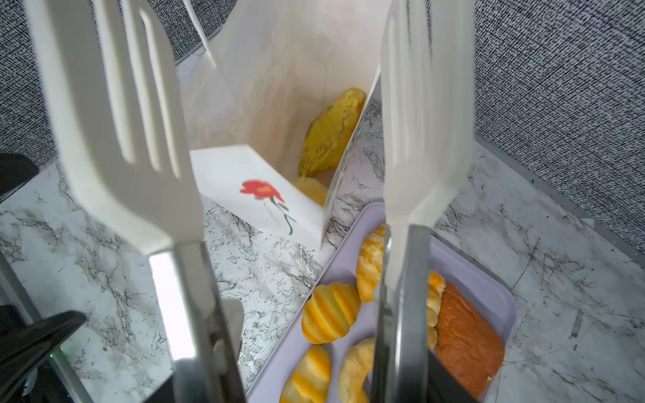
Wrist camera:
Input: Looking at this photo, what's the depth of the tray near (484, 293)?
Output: 34.9 centimetres
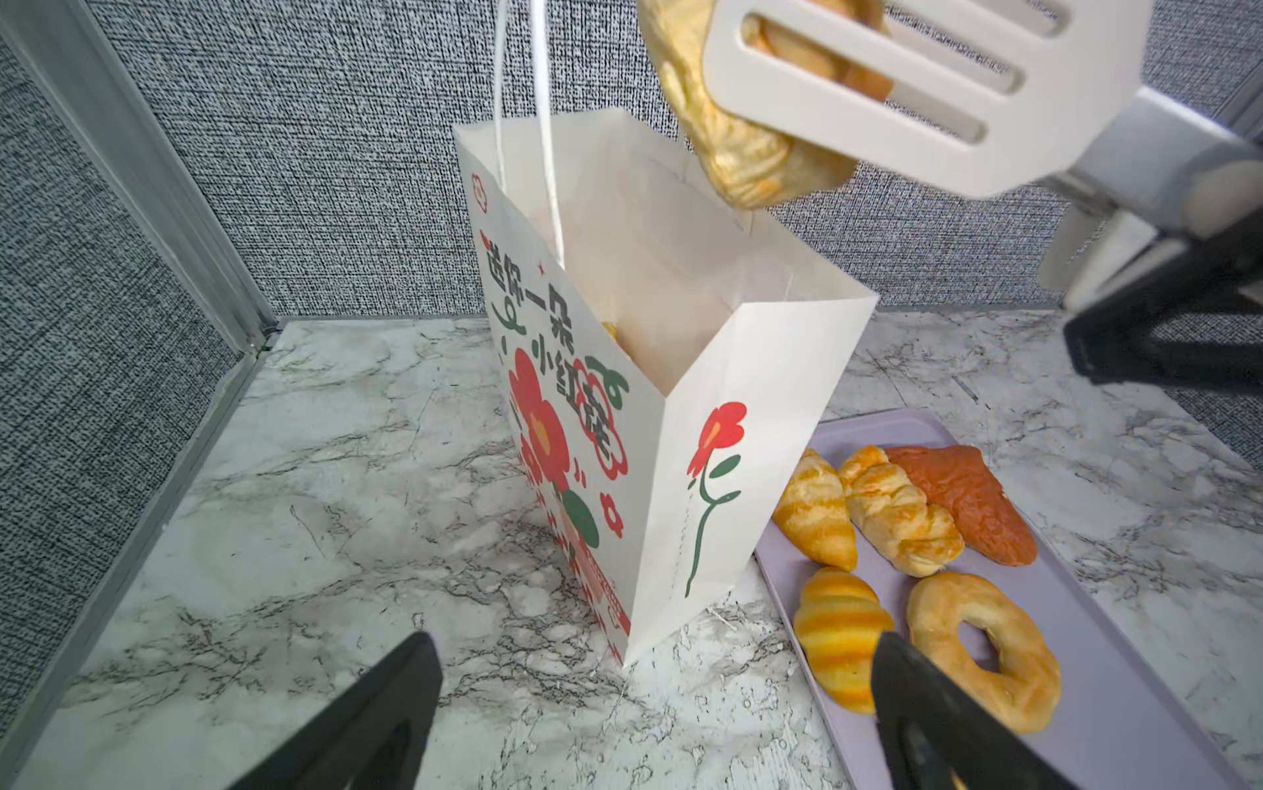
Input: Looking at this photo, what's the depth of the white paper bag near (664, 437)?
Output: 16.1 centimetres
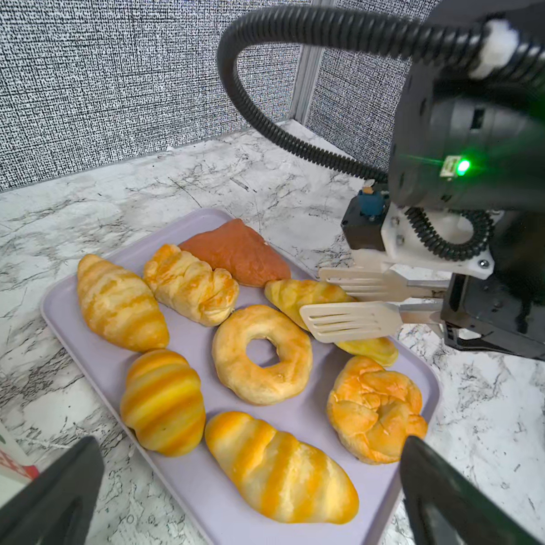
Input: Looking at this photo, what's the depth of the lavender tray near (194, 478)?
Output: 25.4 centimetres
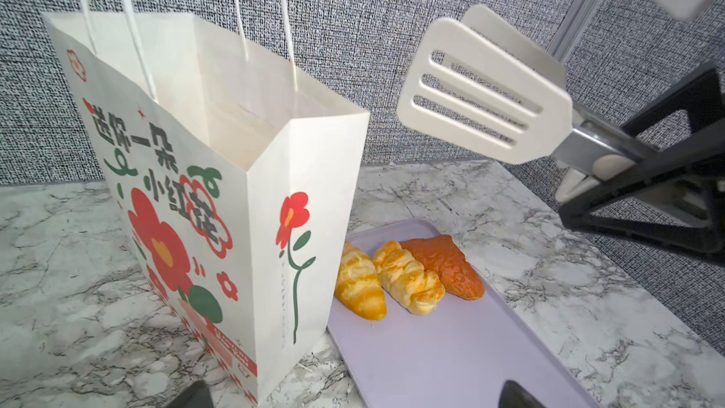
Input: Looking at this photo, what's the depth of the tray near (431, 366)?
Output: 36.5 centimetres
